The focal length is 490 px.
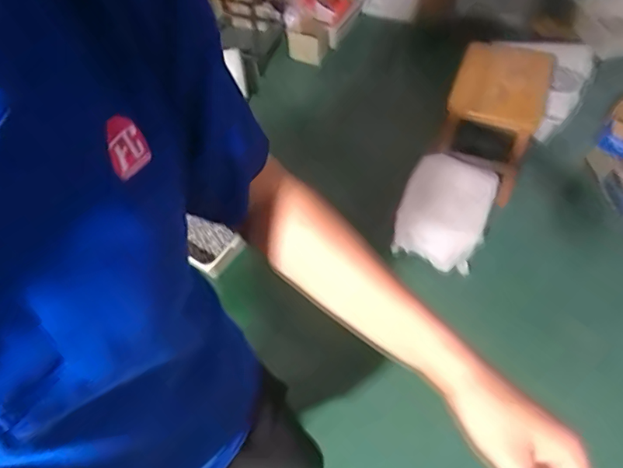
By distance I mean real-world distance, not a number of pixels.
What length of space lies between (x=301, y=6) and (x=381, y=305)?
1.88 m

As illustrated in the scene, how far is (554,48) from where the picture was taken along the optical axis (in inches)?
65.27

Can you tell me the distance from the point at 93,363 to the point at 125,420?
0.264 feet

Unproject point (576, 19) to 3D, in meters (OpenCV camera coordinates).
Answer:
(1.056, -0.855, 1.954)

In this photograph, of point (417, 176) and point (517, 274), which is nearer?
point (417, 176)

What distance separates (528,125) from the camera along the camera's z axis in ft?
4.48

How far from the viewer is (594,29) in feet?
6.29

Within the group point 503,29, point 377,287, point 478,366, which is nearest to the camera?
point 478,366

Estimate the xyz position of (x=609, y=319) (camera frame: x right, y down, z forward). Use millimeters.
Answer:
(1028, 293, 1693)

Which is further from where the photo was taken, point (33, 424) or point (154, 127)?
point (154, 127)

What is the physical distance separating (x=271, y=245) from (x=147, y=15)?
20.4 cm

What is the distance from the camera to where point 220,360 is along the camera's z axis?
1.558ft

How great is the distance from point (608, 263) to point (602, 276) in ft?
0.18

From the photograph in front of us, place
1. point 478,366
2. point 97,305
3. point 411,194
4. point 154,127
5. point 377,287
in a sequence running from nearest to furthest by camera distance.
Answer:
1. point 97,305
2. point 154,127
3. point 478,366
4. point 377,287
5. point 411,194

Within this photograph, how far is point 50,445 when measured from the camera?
0.748 feet

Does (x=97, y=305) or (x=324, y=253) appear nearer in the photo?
(x=97, y=305)

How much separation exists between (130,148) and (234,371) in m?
0.33

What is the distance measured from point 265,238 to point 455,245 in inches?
42.67

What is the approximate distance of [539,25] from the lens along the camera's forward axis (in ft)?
6.93

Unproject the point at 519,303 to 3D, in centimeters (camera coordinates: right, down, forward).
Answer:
(81.7, 27.3, 192.9)

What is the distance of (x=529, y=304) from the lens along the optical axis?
1898mm

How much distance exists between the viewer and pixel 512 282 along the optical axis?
76.96 inches

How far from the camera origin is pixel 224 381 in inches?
19.44
